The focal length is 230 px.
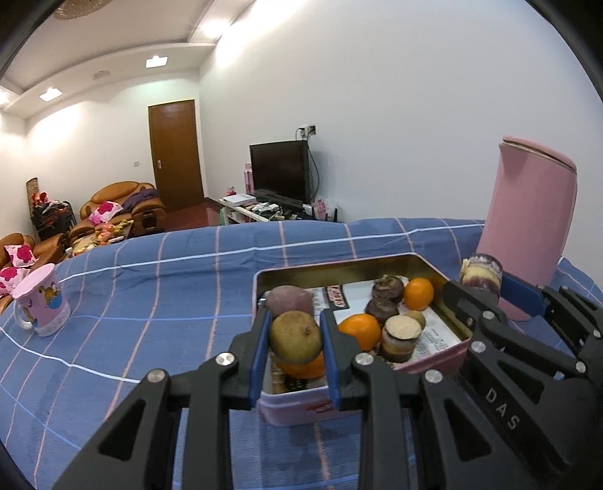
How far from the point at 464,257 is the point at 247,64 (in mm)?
2715

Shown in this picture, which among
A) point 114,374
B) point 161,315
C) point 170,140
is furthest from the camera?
point 170,140

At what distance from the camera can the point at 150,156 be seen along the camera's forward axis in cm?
320.1

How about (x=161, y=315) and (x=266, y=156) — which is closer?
(x=161, y=315)

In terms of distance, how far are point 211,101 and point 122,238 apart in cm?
265.4

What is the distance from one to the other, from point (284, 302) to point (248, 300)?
0.282 feet

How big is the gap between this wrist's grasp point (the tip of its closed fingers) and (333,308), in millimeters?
129

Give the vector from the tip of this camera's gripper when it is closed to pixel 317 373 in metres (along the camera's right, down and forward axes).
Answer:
(0.017, 0.053, 0.029)

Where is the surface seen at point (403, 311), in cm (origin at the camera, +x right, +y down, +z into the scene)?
(12.3, 6.1, 23.6)

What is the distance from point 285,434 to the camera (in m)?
0.129

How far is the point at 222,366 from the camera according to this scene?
2.91 inches

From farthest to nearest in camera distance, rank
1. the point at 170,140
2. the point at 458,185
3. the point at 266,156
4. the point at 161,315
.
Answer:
the point at 170,140
the point at 266,156
the point at 458,185
the point at 161,315

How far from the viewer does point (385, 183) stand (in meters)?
1.166

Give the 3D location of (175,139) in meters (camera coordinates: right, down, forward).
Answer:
(-2.163, -2.132, 3.366)

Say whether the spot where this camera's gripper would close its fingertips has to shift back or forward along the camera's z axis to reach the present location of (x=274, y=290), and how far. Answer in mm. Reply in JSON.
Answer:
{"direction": "forward", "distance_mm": 77}

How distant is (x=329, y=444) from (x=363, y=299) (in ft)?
0.566

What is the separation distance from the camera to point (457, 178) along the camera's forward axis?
2.688ft

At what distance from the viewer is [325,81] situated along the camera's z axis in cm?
120.9

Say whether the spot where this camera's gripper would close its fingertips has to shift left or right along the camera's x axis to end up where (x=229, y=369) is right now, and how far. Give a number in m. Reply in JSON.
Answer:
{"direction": "left", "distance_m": 0.023}

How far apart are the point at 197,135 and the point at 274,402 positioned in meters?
4.575

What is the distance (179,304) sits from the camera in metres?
0.260

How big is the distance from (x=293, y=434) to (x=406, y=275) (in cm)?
23.5

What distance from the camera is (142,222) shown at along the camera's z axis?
2617mm

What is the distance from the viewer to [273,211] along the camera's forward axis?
5.520 ft

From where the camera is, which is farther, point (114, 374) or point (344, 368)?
point (114, 374)

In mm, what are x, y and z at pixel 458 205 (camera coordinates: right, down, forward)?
(761, -243, 858)

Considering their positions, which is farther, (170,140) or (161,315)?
(170,140)
